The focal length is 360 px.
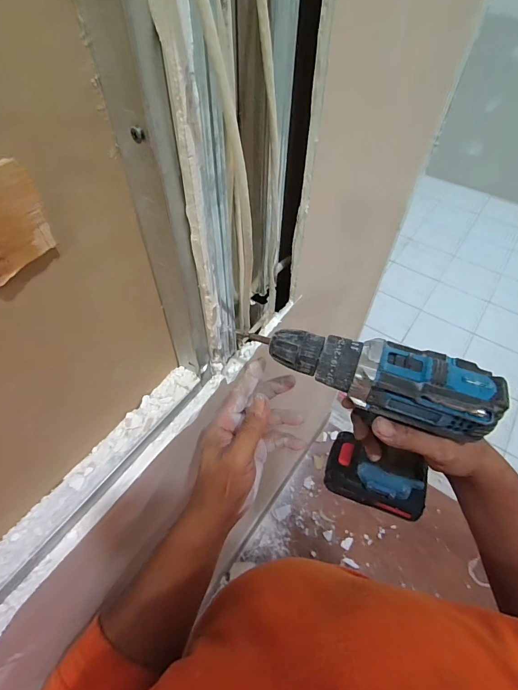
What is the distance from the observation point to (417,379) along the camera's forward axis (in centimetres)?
29.0

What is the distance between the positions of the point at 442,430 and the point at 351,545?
1314mm

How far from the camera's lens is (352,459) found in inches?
16.32

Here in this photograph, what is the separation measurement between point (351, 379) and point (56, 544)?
0.28 meters

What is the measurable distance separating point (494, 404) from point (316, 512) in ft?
4.36

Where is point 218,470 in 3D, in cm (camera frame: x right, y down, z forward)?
(-3.7, 11.3, 32.6)

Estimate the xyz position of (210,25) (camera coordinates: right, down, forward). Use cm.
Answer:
(-2.0, -12.9, 14.3)

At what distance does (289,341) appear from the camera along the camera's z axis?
12.79 inches

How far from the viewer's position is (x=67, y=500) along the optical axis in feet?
0.98

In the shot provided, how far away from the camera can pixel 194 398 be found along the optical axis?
0.38m

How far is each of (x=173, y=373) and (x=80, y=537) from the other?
16.1 centimetres

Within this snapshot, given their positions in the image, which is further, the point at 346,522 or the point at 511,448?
the point at 511,448

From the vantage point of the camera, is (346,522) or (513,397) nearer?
(346,522)

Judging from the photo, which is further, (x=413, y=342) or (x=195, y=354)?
(x=413, y=342)

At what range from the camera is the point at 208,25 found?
0.14m

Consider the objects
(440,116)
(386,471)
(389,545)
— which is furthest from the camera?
(389,545)

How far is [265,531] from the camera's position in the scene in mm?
1404

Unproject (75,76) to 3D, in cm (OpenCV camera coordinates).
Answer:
(-8.6, -12.7, 16.6)

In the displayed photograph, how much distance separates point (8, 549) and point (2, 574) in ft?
0.06

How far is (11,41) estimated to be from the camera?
0.465 ft

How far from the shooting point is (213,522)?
32.5 centimetres

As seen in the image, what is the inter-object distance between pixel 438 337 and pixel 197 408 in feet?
6.58

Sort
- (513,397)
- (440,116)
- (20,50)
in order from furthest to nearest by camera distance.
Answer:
(513,397)
(440,116)
(20,50)
